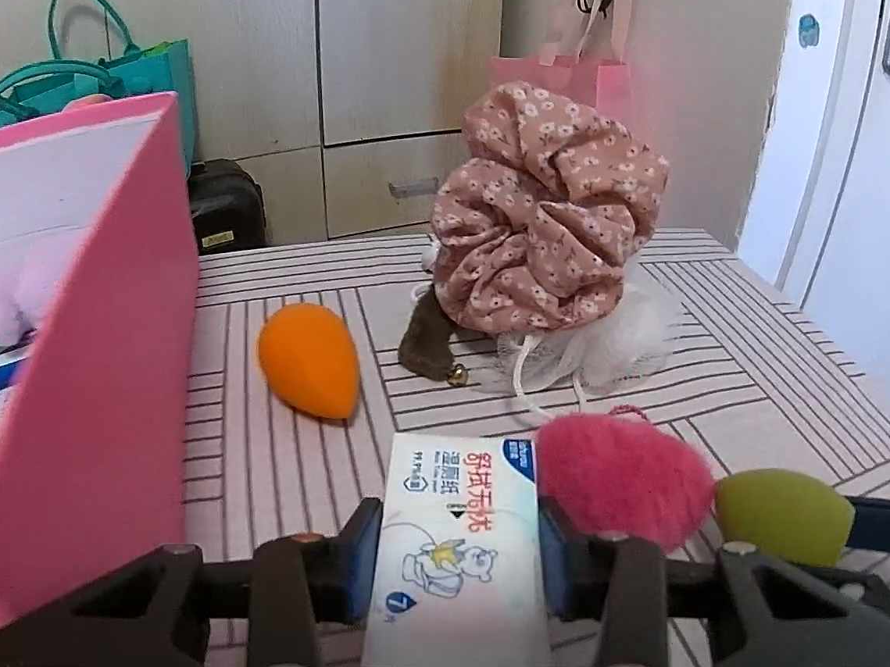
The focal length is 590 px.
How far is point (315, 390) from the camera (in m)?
0.219
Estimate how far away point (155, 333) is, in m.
0.187
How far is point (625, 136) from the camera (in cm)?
22.2
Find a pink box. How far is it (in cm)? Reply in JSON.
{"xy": [80, 479], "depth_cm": 9.8}
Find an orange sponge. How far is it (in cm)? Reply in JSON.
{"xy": [306, 353], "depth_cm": 21.9}
